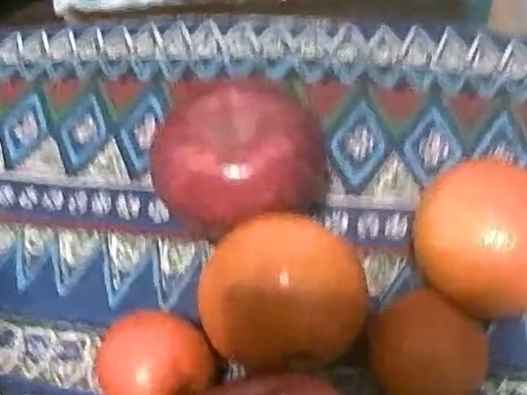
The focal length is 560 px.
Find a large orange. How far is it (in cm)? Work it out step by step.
Pixel: (282, 288)
Endpoints: (197, 299), (366, 286)
Apparent span = √((366 − 197)² + (299 − 286)²) = 169 px
True span ≈ 6.0 cm
Distance from the camera = focal length × true span ÷ apparent span = 560 × 6.0 ÷ 169 = 19.9 cm
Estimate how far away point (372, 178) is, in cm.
26.0
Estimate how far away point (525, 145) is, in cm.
25.1
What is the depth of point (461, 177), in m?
0.20
